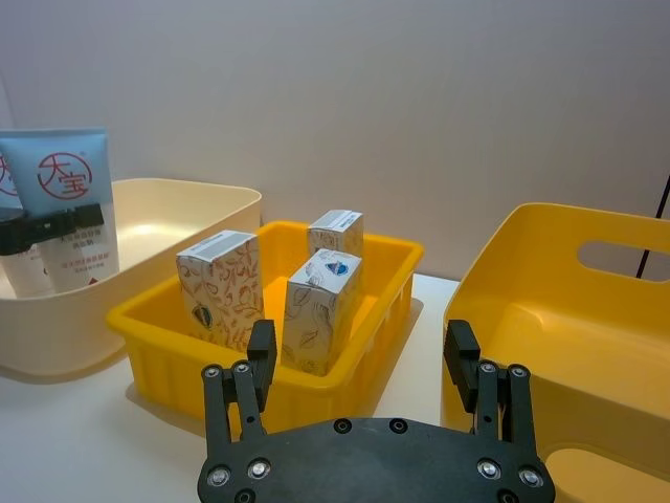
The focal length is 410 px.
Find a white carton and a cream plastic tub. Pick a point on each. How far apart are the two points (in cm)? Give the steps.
White carton: at (220, 269), depth: about 30.8 cm
Cream plastic tub: at (54, 334), depth: about 30.8 cm
Gap across the image: about 13.5 cm
Depth gap = 30.8 - 30.8 = 0.0 cm
Straight-line distance = sqrt(gap across the image^2 + depth gap^2) = sqrt(13.5^2 + 0.0^2) = 13.5 cm
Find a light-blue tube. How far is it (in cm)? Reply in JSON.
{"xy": [59, 165], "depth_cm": 33.0}
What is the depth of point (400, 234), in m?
0.521
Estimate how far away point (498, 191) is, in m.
0.458
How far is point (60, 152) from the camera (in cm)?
32.9
